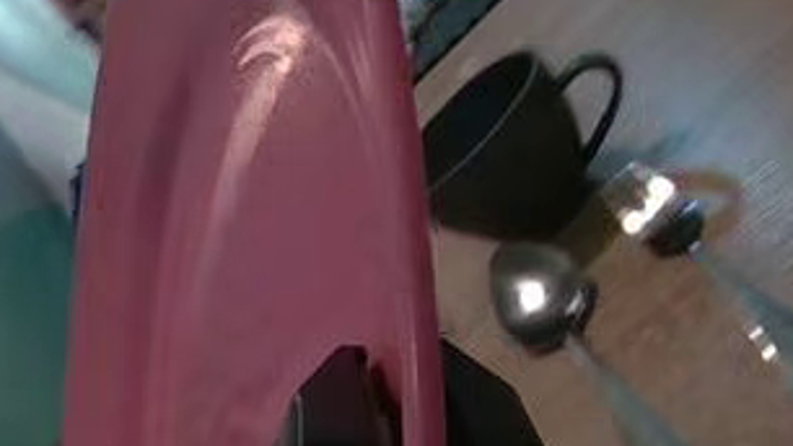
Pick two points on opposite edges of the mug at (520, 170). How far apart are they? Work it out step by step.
Physical size ≈ 9.0 cm
Edge pixels: (518, 237), (524, 53)
Size in pixels = √((524 - 518)² + (237 - 53)²) = 184 px
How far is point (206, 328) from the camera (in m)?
0.19
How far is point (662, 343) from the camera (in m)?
0.36
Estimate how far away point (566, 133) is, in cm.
46.1
